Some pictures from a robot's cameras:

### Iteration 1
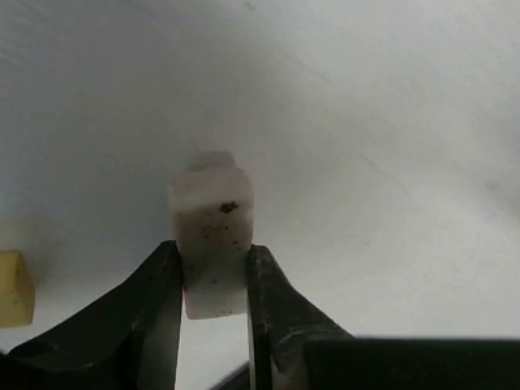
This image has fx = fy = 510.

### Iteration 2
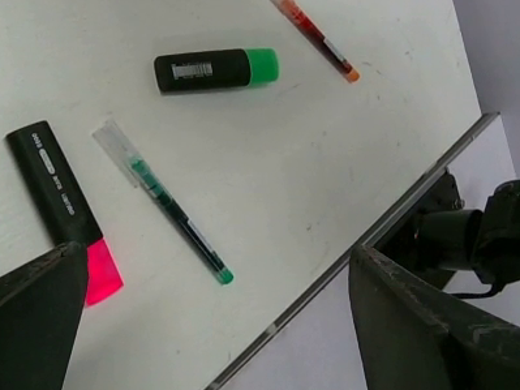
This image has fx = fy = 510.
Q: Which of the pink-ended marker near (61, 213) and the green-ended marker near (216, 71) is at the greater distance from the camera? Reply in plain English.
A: Looking at the pink-ended marker near (61, 213) and the green-ended marker near (216, 71), the one further back is the green-ended marker.
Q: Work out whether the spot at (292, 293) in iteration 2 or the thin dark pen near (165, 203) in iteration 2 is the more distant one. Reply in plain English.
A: When the spot at (292, 293) in iteration 2 and the thin dark pen near (165, 203) in iteration 2 are compared by camera distance, the farther is the spot at (292, 293) in iteration 2.
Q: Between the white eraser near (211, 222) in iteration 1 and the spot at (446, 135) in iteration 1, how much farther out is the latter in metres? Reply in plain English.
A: Relative to the white eraser near (211, 222) in iteration 1, the spot at (446, 135) in iteration 1 is further back by 0.021 m.
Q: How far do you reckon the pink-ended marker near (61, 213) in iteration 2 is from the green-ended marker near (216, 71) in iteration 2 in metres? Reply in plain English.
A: In the real scene, the pink-ended marker near (61, 213) in iteration 2 and the green-ended marker near (216, 71) in iteration 2 are separated by 0.148 m, point to point.
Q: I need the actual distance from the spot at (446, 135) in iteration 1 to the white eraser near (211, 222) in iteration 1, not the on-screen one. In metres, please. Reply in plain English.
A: As the crow flies, the spot at (446, 135) in iteration 1 to the white eraser near (211, 222) in iteration 1 is 0.071 m.
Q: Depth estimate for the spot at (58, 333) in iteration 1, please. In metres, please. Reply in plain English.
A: The distance from the camera to the spot at (58, 333) in iteration 1 is 0.082 m.
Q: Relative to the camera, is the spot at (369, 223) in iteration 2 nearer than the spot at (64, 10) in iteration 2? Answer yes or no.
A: no
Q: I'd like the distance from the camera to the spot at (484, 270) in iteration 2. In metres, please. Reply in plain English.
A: The range from the camera to the spot at (484, 270) in iteration 2 is 0.475 m.
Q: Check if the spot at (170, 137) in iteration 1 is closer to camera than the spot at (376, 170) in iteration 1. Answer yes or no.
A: yes
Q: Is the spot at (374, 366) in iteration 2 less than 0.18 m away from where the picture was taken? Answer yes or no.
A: yes
